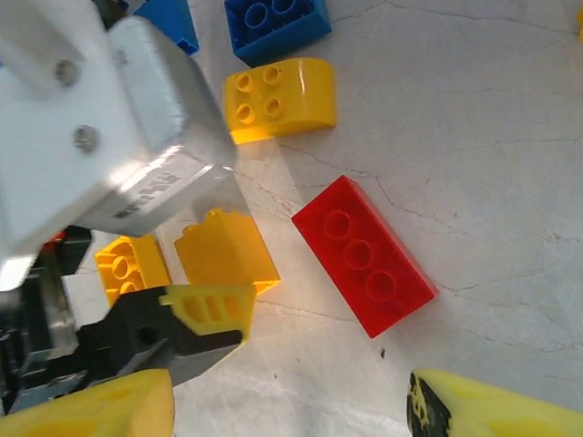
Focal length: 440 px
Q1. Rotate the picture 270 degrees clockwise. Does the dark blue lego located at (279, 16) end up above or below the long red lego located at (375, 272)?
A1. Below.

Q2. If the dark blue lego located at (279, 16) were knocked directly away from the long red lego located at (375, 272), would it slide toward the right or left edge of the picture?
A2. Left.

